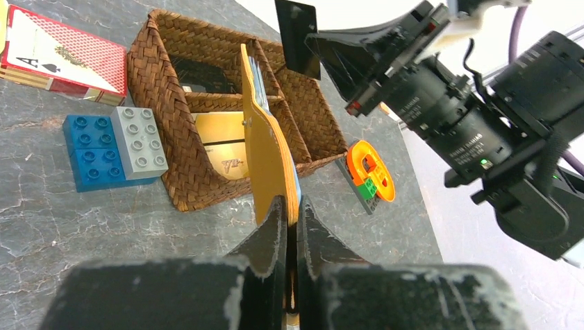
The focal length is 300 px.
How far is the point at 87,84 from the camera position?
0.902 ft

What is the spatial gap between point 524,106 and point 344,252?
0.22 m

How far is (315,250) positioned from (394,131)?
2.913 ft

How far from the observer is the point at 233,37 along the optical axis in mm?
381

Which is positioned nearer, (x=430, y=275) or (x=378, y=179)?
(x=430, y=275)

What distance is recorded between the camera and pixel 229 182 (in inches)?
10.56

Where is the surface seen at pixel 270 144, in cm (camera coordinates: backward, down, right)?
(-13.9, -0.9, -1.0)

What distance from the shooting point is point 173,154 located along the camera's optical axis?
29.3cm

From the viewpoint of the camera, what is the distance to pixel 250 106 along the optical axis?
0.16 m

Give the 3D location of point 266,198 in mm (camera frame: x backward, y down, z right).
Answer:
(-152, 17, -13)

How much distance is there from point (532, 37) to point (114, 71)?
0.86 metres

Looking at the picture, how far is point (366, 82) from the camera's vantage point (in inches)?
10.43

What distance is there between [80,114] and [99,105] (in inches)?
0.82

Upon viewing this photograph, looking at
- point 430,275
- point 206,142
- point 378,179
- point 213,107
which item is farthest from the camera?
point 378,179

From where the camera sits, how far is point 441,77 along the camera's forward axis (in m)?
0.24

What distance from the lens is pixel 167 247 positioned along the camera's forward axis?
11.28 inches

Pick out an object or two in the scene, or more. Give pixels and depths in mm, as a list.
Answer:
- playing-card box (62, 57): 269 mm

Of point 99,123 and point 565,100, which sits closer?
point 565,100
